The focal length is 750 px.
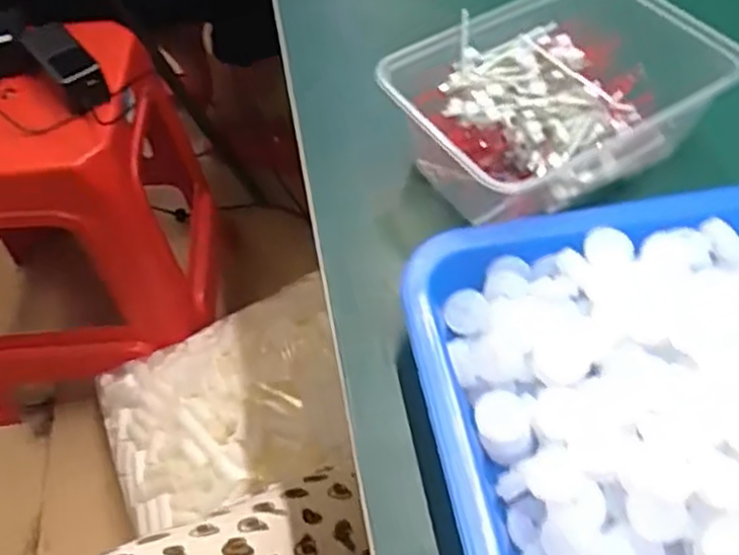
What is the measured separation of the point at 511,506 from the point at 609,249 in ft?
0.416

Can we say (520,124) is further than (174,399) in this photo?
No

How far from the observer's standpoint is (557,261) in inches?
13.72

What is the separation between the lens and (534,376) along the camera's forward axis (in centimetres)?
32.0

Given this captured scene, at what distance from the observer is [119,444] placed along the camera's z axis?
0.963m

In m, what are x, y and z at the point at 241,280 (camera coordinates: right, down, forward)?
(-0.208, 0.004, 1.215)

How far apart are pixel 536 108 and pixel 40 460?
103.3cm

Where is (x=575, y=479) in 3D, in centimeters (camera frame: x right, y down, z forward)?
(7.8, 7.6, 28.9)

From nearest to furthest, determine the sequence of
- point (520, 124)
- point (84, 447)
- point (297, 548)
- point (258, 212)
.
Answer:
point (520, 124) → point (297, 548) → point (84, 447) → point (258, 212)

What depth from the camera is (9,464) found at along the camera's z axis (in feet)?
3.798

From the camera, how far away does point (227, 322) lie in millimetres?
997

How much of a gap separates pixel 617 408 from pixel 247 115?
1.297 m

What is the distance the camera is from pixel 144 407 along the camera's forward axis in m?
0.963

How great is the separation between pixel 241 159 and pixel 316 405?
775 millimetres

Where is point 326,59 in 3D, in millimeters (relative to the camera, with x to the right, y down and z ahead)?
(-36, -180, 614)

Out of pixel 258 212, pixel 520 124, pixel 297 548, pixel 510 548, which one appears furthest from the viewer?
pixel 258 212

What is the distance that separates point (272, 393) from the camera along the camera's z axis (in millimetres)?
902

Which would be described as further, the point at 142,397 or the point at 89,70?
the point at 142,397

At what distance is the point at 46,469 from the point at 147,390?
0.318m

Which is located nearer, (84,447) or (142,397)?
(142,397)

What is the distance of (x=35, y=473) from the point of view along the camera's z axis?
1.156 m

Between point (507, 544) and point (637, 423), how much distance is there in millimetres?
69

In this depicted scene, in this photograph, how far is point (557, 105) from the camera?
40.2 cm
